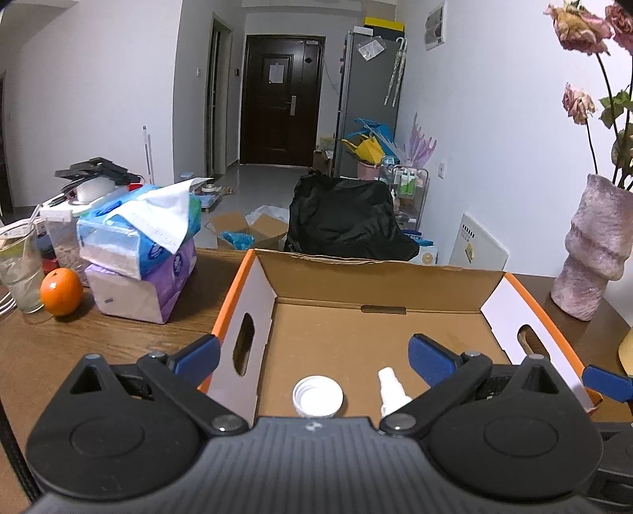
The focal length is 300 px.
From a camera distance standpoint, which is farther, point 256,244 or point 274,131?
point 274,131

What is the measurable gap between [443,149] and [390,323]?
1581 millimetres

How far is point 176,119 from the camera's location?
2.146 meters

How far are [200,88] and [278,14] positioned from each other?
81.75 inches

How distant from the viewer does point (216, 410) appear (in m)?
0.064

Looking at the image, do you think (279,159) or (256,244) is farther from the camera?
(279,159)

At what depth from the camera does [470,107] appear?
1.204 m

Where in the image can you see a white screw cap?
(317, 396)

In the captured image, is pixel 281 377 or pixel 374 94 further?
pixel 374 94

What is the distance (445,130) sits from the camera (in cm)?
151.4

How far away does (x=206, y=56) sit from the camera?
2.404m

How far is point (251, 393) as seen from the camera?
22.0 centimetres

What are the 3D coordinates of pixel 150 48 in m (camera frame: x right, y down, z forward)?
(-1.387, -1.811, 1.707)

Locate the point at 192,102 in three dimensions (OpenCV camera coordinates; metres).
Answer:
(-1.195, -1.570, 2.411)

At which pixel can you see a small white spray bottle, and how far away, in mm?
[390,390], 223 mm

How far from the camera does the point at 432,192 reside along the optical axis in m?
1.710

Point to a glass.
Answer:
[20,269]

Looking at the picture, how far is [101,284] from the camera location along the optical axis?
10.49 inches

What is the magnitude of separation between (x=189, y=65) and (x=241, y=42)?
1896 millimetres

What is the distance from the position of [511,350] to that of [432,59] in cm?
210.6
